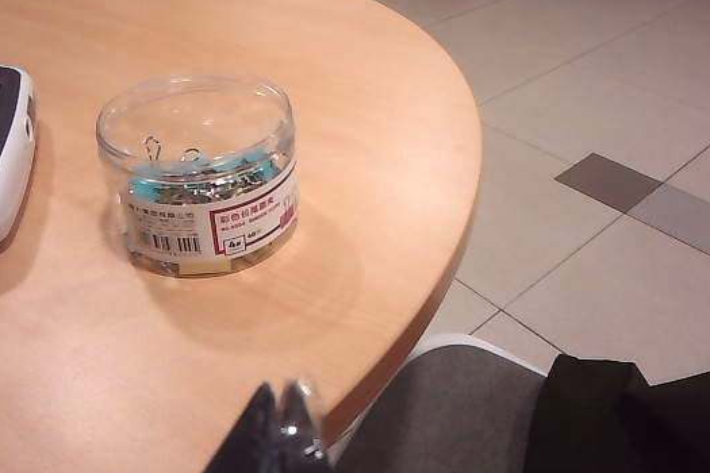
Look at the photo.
> To centre the clip jar in the shot, which way should the camera pan, right or left?
left
> Which side edge of the image, left or right, would the clip jar reach first if pushed sideways along the shortest route out?
left
